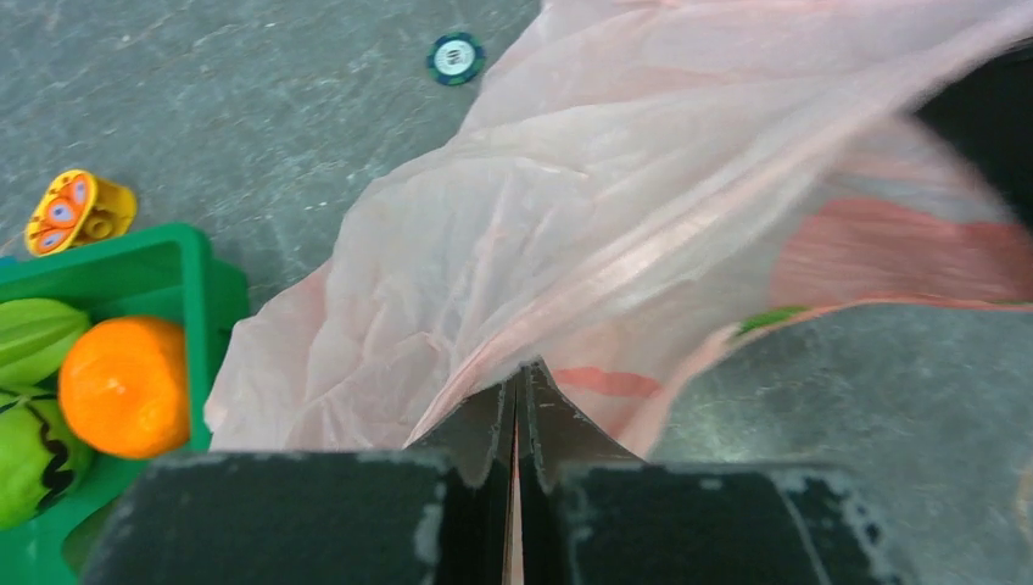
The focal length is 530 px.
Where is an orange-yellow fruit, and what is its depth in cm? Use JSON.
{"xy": [123, 401], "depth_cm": 28.9}
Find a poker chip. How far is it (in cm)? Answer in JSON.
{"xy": [457, 51], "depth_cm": 36.1}
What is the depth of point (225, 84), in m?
0.387
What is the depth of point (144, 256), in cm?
31.0
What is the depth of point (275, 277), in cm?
35.2
